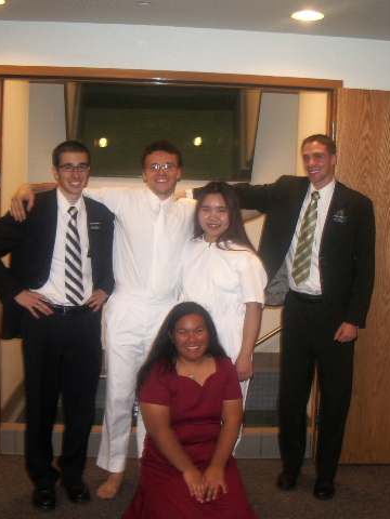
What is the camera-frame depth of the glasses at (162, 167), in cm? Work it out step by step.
Edge pixels: (147, 168), (176, 167)
Real size parallel to the image plane: about 14.0 cm
Apparent size = sqrt((176 - 147)^2 + (168 - 167)^2) = 29 px
Focal length: about 700 px
Depth = focal length * real size / apparent size = 700 * 14.0 / 29 = 337.9 cm
